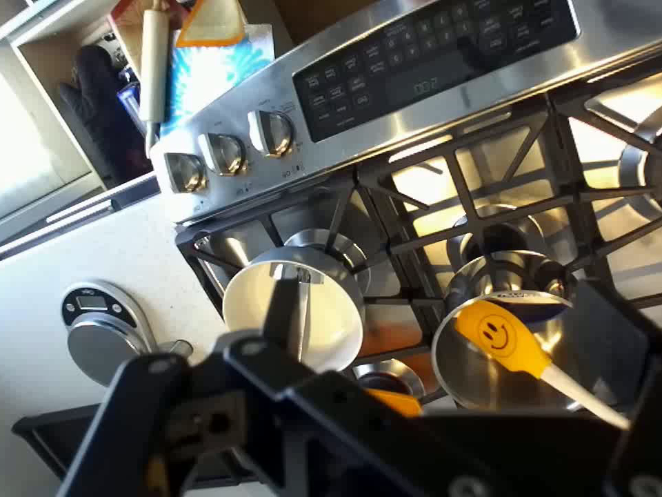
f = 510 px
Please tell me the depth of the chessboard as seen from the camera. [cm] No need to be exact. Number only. not found
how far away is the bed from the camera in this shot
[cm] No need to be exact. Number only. not in this picture
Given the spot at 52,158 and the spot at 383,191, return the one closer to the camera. spot at 383,191
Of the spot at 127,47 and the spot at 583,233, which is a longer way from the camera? spot at 127,47
